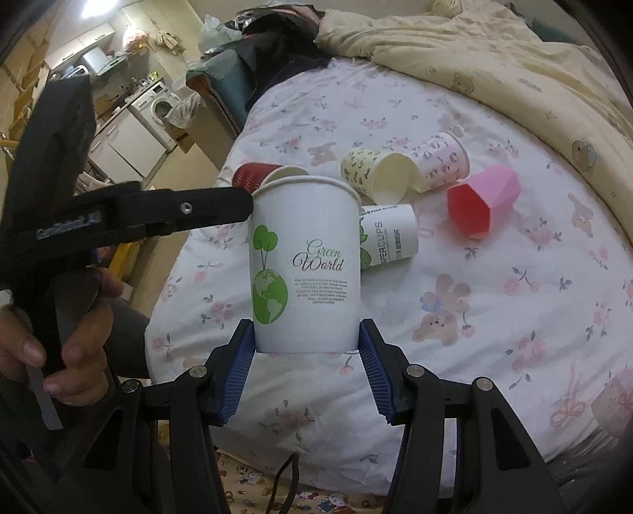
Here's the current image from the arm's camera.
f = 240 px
[request] Tell me the actual length of the white Green World cup at [304, 245].
[a] 7.6 cm
[b] 16.7 cm
[c] 36.5 cm
[d] 3.5 cm
[reply] [a] 7.6 cm
[request] Measure the width of the white Green World cup at [304, 245] from the image.
[a] 2.8 cm
[b] 5.1 cm
[c] 17.6 cm
[d] 9.5 cm
[reply] [b] 5.1 cm
[request] Of the white Green World cup at [304, 245] and the pink box at [482, 200], which lies nearer to the camera?
[a] the pink box
[b] the white Green World cup
[reply] [b] the white Green World cup
[request] Estimate the distance that separates the pink box at [482, 200] and the white Green World cup at [304, 245].
[a] 64.1 cm
[b] 19.6 cm
[c] 35.4 cm
[reply] [b] 19.6 cm
